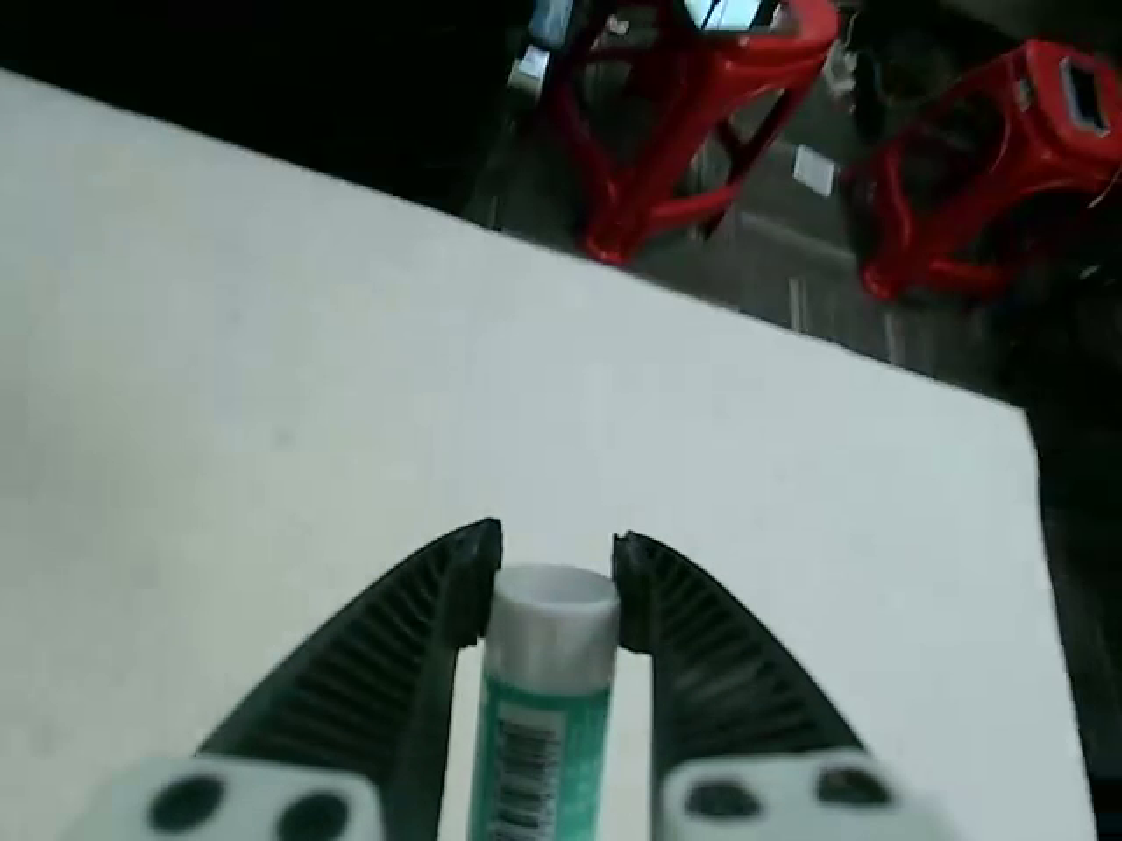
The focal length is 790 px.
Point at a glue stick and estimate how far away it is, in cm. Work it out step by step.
Location: (554, 614)
Opposite edges: (481, 700), (607, 711)
Size in pixels = √((607 - 481)² + (711 - 700)²) = 126 px
True size ≈ 2.0 cm
Distance from the camera = focal length × true size / size in pixels = 790 × 2.0 / 126 = 12.5 cm
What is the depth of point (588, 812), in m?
0.126
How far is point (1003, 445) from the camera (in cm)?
54.0
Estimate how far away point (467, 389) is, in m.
0.397
